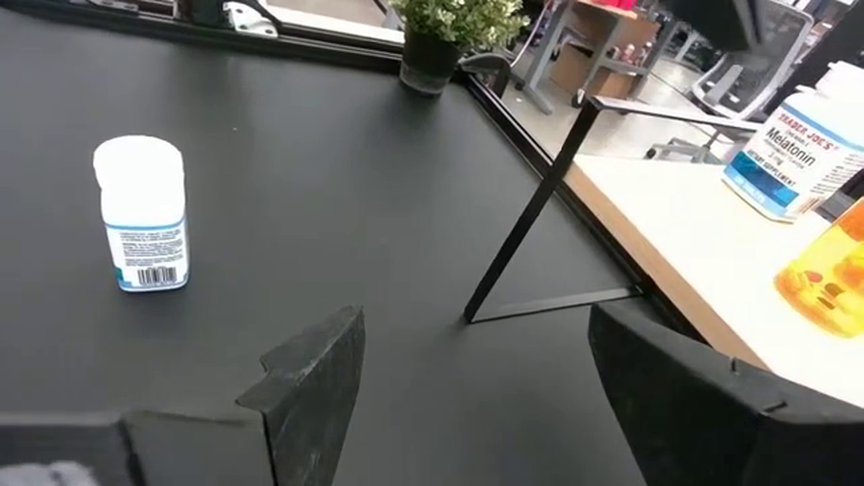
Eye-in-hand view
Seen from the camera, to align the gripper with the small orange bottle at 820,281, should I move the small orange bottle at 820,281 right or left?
left

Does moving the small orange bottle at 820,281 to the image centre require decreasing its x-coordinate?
yes

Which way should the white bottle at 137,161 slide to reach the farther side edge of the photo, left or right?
right

